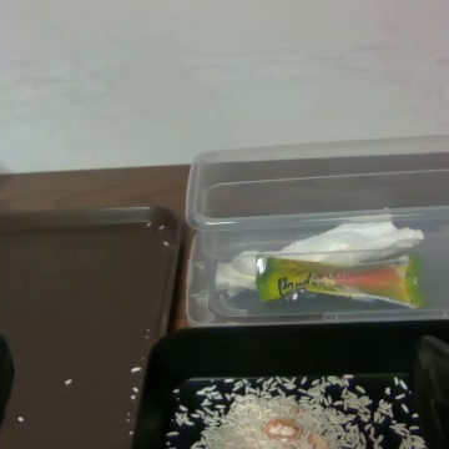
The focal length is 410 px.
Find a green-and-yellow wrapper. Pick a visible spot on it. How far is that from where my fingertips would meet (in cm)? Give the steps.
Where the fingertips would meet: at (205, 371), depth ≈ 9.5 cm
Green-and-yellow wrapper: at (377, 281), depth ≈ 33.1 cm
Ahead = object depth - fingertip depth = 33.1 - 9.5 = 23.6 cm
Right of the fingertips ≈ 14.1 cm
Down from the fingertips ≈ 1.3 cm
Straight-line distance = sqrt(ahead^2 + right^2 + down^2) = sqrt(23.6^2 + 14.1^2 + 1.3^2) = 27.5 cm
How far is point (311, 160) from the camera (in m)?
0.378
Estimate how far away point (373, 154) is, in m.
0.378
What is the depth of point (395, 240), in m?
0.338
